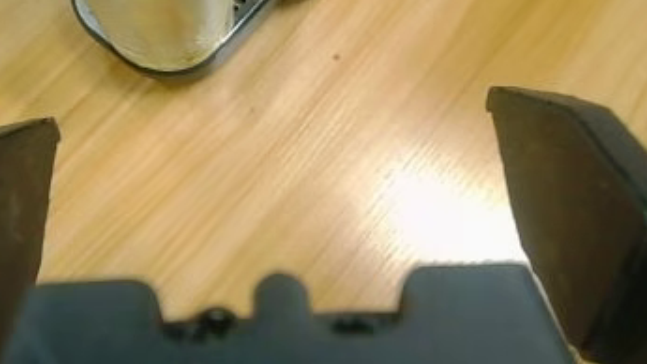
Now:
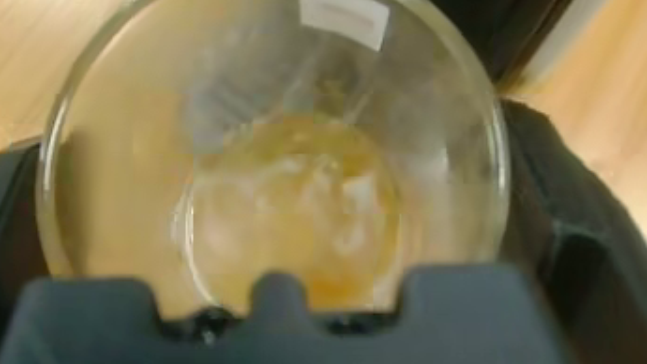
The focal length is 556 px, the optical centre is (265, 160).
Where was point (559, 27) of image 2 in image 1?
out of view
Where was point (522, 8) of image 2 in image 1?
out of view
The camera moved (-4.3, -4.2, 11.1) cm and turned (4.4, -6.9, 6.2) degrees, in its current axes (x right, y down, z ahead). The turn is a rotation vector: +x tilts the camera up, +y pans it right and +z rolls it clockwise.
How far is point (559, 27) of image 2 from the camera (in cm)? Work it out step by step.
Match in image 1: out of view, so can't triangulate
Depth ≈ 16.0 cm
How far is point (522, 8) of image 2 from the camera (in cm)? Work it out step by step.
Match in image 1: out of view, so can't triangulate
Depth ≈ 14.2 cm
